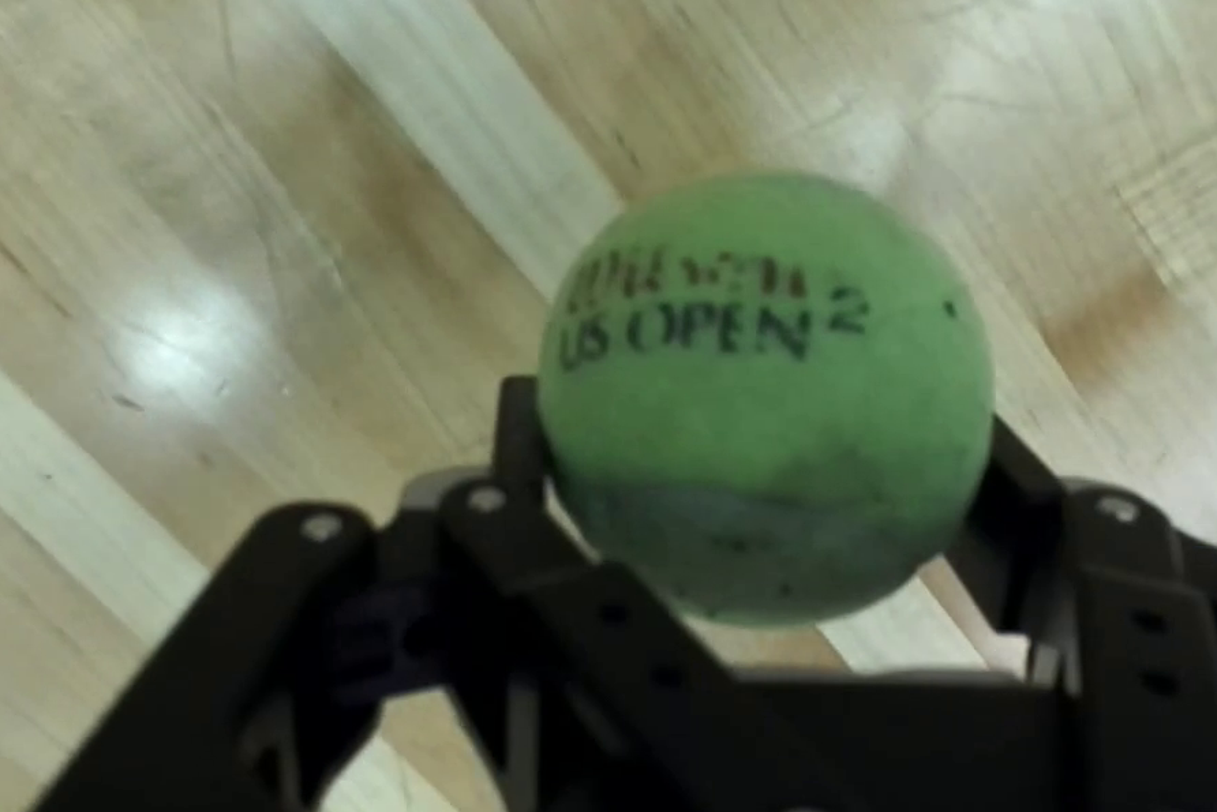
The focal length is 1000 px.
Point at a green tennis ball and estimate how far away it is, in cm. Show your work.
Position in the image: (764, 395)
Endpoints: (536, 398), (993, 398)
Span in the image = 993 − 536 = 457 px
Real span ≈ 5.9 cm
Depth = focal length × real span / span in the image = 1000 × 5.9 / 457 = 12.9 cm
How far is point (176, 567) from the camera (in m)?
0.245
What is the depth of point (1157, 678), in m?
0.086
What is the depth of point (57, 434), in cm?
23.4
